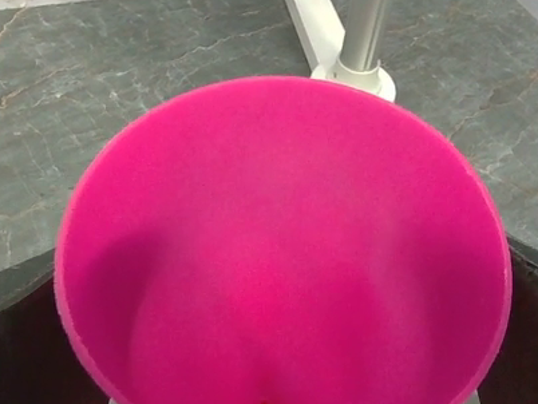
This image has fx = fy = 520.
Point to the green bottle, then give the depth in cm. no green bottle in view
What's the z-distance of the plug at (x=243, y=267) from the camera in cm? no plug in this image
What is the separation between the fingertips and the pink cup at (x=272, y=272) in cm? about 1.6cm
